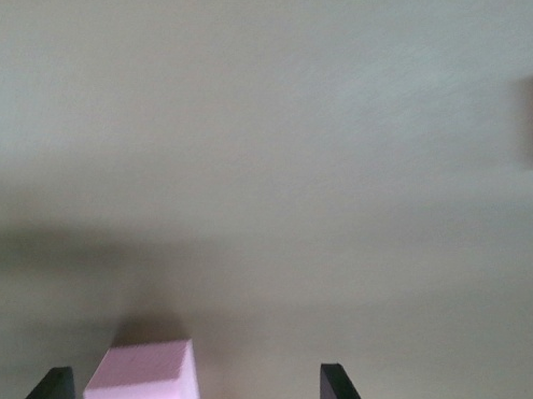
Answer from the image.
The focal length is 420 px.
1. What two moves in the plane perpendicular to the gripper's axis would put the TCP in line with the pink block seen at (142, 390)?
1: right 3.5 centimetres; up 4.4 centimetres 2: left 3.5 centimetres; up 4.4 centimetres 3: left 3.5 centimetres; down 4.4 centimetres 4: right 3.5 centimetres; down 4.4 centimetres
3: left 3.5 centimetres; down 4.4 centimetres
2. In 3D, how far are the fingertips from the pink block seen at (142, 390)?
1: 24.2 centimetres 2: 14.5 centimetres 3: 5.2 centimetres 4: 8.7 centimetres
4: 8.7 centimetres
